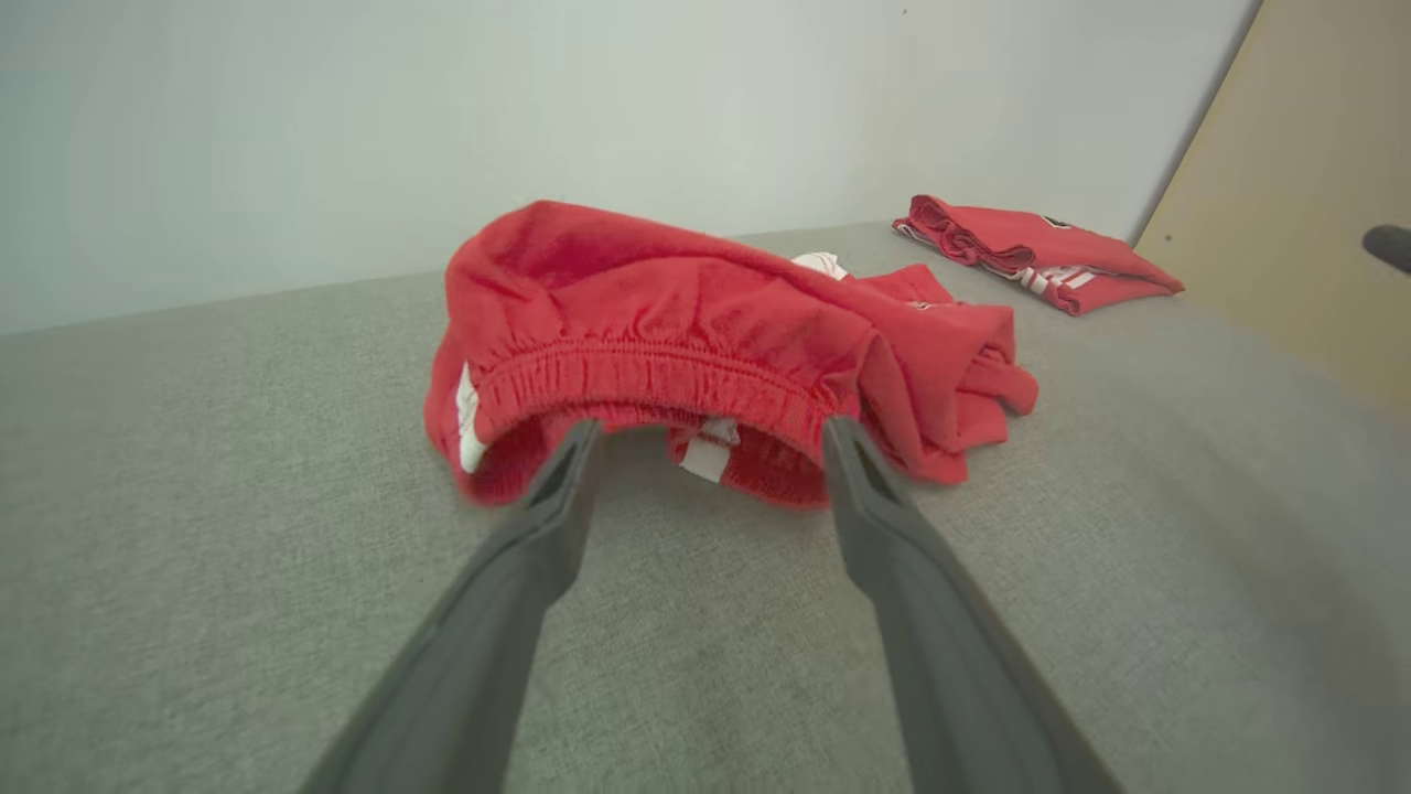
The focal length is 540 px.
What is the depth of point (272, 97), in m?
0.379
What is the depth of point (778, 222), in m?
0.670
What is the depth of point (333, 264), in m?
0.457
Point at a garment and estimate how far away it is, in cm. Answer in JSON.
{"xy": [1080, 268], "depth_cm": 40.8}
